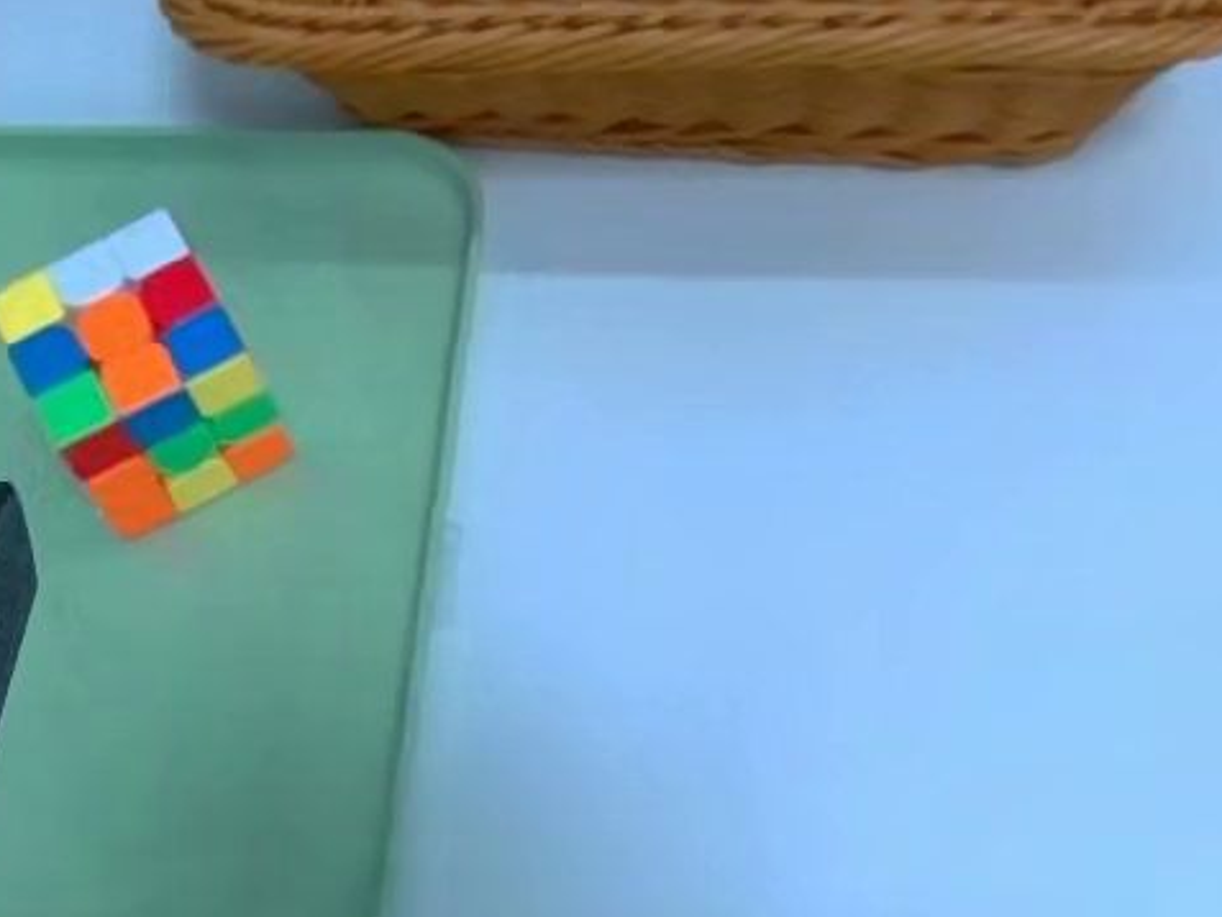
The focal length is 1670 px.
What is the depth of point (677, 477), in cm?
46.2
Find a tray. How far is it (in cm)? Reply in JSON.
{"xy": [175, 856], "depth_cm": 43.3}
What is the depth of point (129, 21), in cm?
55.6
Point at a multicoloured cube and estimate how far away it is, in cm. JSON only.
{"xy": [129, 357], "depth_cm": 42.9}
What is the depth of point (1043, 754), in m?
0.418
